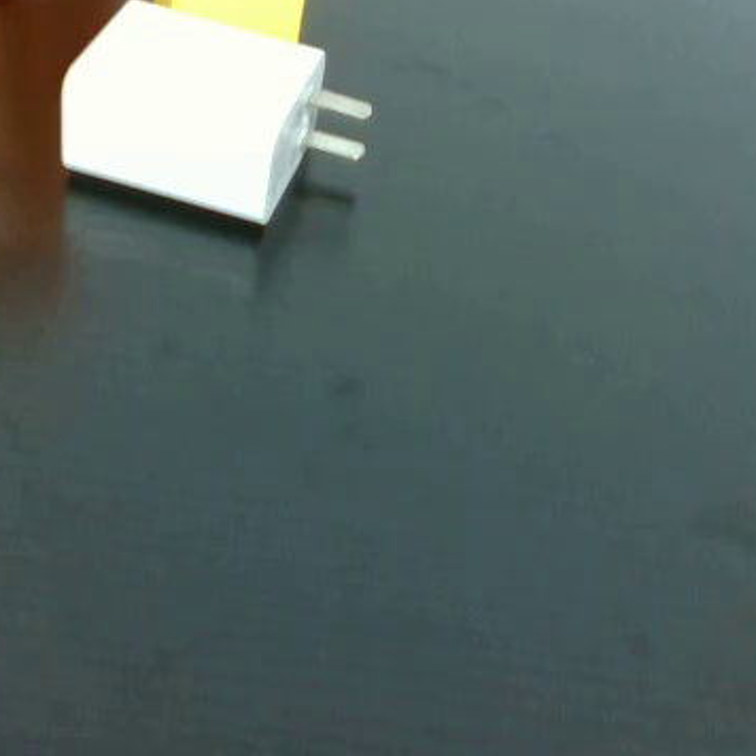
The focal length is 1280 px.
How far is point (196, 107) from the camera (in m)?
0.312
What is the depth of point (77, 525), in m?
0.247
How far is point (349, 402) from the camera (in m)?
0.284
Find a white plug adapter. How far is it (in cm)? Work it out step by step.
Location: (194, 109)
Opposite edges: (66, 76), (359, 155)
Size in pixels = √((359 - 66)² + (155 - 76)²) = 303 px
Physical size ≈ 7.8 cm
Depth = focal length × physical size / size in pixels = 1280 × 7.8 / 303 = 33.0 cm
